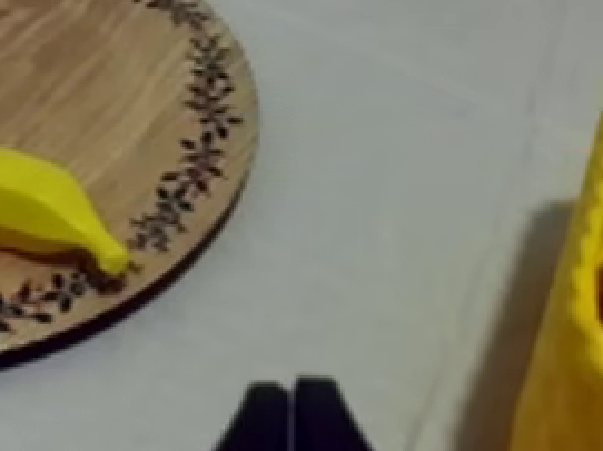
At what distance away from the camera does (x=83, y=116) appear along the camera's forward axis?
378 millimetres

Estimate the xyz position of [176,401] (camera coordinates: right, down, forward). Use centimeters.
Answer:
(-4.4, 6.2, 29.8)

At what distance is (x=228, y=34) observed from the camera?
1.394ft

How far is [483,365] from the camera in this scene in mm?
337

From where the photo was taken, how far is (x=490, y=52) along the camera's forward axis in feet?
1.612

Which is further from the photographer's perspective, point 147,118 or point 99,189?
point 147,118

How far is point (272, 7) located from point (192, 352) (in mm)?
233

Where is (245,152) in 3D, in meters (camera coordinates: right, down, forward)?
(-0.024, -0.031, 0.369)

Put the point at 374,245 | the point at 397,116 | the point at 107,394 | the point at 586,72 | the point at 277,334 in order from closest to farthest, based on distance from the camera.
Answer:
the point at 107,394
the point at 277,334
the point at 374,245
the point at 397,116
the point at 586,72

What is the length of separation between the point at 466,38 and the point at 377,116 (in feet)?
0.347

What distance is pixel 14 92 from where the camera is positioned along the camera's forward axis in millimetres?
382

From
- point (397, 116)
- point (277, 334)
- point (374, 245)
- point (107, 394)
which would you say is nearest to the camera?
point (107, 394)

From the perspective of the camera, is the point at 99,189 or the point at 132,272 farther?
the point at 99,189

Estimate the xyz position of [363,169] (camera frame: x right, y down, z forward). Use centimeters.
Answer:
(2.9, -2.6, 39.9)

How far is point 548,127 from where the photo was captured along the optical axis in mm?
454

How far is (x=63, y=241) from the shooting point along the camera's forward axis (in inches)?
11.90

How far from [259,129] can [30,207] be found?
13.4 cm

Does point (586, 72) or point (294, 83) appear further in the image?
point (586, 72)

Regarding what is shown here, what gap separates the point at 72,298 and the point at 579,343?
0.175 m

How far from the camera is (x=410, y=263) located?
366 millimetres

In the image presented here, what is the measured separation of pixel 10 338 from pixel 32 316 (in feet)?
0.041

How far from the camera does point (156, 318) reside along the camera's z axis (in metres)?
0.319

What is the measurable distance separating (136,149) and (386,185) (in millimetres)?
114
